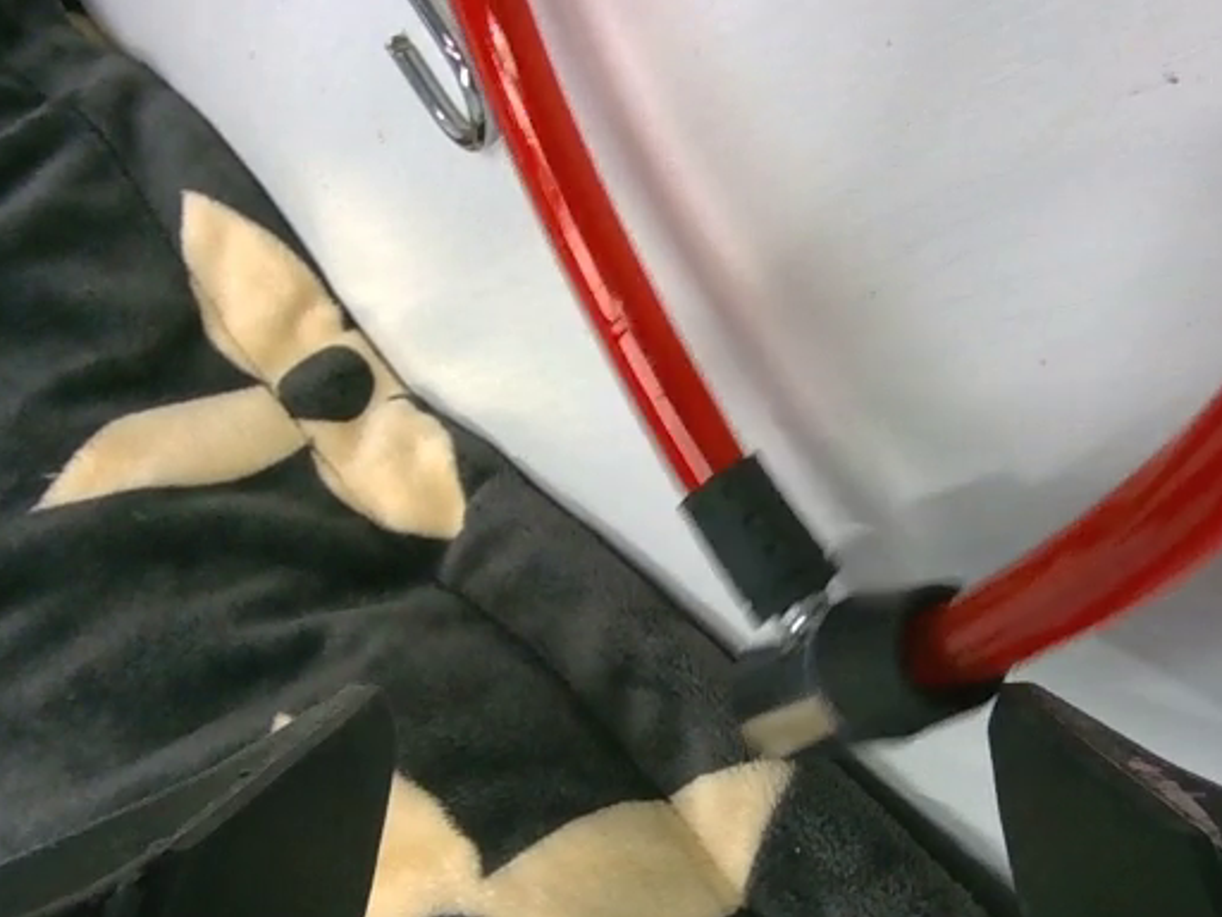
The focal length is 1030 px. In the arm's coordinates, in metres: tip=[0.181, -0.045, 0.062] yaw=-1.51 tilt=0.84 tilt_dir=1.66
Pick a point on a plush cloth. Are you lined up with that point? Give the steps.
Plush cloth: pixel (108, 514)
Going straight down, the gripper lands at: (799, 620)
Error right in the image ~ -0.203 m
Error up in the image ~ -0.094 m (measured parallel to the ground, though from here the point appears above the landing spot)
Image right, in the arm's axes = (cos(yaw), sin(yaw)) = (cos(-1.51), sin(-1.51)) = (0.061, -0.998)
Image up, in the arm's axes = (-sin(yaw), cos(yaw)) = (0.998, 0.061)
Move = error right * image right + error up * image up = -0.203 * (0.061, -0.998) + (-0.094) * (0.998, 0.061) = (-0.106, 0.197) m
New position = tip + move = (0.181, -0.045) + (-0.106, 0.197) = (0.075, 0.152) m
Length of the move = sqrt((-0.106)**2 + 0.197**2) = 0.224 m
Lined up (within 0.02 m)? 0.224 >= 0.02, so no
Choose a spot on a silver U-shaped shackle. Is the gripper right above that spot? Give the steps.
Silver U-shaped shackle: pixel (466, 132)
Going straight down, the gripper lands at: (799, 620)
Error right in the image ~ -0.130 m
Error up in the image ~ 0.015 m
Image right, in the arm's axes = (cos(yaw), sin(yaw)) = (cos(-1.51), sin(-1.51)) = (0.061, -0.998)
Image up, in the arm's axes = (-sin(yaw), cos(yaw)) = (0.998, 0.061)
Move = error right * image right + error up * image up = -0.130 * (0.061, -0.998) + 0.015 * (0.998, 0.061) = (0.007, 0.131) m
New position = tip + move = (0.181, -0.045) + (0.007, 0.131) = (0.188, 0.086) m
Length of the move = sqrt(0.007**2 + 0.131**2) = 0.131 m
Lined up (within 0.02 m)? 0.131 >= 0.02, so no
